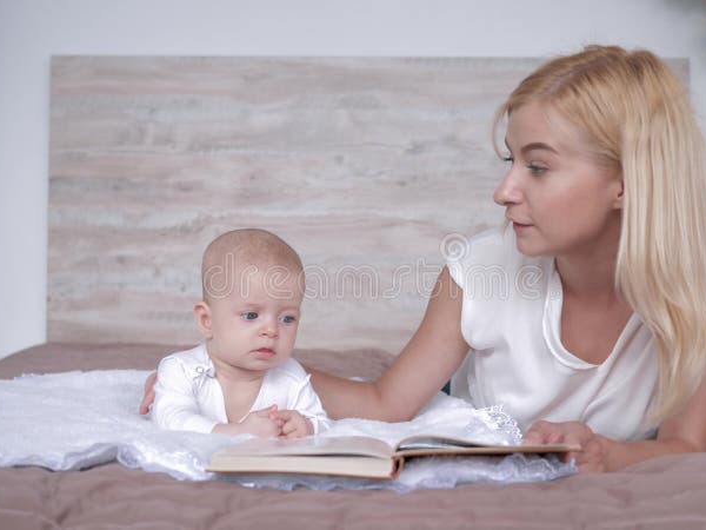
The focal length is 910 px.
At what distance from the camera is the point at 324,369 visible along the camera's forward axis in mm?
2267

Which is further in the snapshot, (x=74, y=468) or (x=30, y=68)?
(x=30, y=68)

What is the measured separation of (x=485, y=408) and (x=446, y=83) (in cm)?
173

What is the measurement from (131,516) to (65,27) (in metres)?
2.67

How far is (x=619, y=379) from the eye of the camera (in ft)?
4.69

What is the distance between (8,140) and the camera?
3235 millimetres

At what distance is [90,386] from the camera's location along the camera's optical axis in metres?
1.76

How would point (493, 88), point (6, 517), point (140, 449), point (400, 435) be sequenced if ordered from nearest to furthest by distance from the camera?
point (6, 517) → point (140, 449) → point (400, 435) → point (493, 88)

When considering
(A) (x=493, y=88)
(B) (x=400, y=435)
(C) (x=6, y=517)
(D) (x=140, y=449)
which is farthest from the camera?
(A) (x=493, y=88)

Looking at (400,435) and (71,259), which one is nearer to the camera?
(400,435)

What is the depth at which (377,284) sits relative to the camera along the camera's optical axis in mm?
3081

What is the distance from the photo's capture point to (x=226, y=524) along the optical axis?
88 centimetres

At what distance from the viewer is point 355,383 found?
5.23 ft

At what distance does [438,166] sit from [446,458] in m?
2.10

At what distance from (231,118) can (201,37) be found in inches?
13.2

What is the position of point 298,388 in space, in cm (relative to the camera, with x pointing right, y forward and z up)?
(-9, 144, -20)

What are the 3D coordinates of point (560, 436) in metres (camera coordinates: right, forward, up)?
(0.26, 1.13, -0.21)

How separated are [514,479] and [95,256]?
2366mm

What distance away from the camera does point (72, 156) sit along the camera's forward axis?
3.13 metres

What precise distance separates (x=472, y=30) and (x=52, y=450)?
7.94 feet

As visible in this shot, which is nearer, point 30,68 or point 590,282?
point 590,282

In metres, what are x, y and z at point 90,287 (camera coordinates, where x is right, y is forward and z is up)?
(-0.90, 3.13, -0.08)

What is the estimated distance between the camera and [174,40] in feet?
10.5
